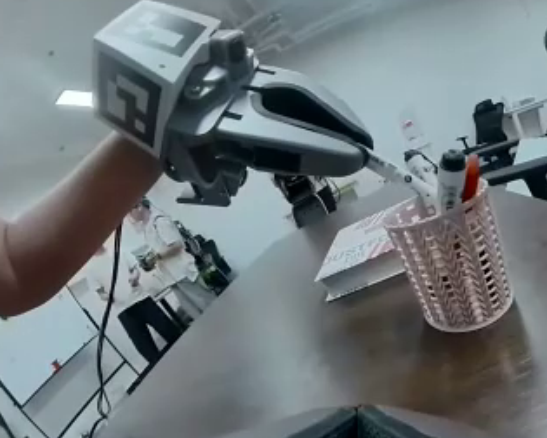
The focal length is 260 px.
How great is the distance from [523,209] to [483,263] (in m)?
0.24

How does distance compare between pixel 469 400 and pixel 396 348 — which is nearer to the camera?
pixel 469 400

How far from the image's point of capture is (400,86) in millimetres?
3388

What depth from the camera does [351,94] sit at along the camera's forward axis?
365.0 centimetres

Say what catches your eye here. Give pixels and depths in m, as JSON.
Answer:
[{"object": "pens", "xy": [457, 176], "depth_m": 0.130}, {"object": "pen holder", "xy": [457, 272], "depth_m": 0.149}]

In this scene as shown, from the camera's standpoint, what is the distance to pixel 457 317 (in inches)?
6.19

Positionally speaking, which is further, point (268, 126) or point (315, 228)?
point (315, 228)

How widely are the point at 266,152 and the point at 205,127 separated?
42 millimetres

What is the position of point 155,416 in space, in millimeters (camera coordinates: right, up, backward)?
(-198, -276, -333)

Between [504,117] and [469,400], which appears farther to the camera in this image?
[504,117]

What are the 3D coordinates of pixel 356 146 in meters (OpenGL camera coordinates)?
(0.056, 0.053, -0.181)

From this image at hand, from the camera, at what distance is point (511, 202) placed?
0.996ft

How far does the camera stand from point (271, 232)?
14.097 ft

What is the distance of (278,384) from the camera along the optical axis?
9.57 inches

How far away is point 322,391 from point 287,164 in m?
0.19

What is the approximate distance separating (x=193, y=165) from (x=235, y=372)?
266 millimetres

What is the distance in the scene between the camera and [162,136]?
0.591ft

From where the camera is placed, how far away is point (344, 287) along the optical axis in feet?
1.12
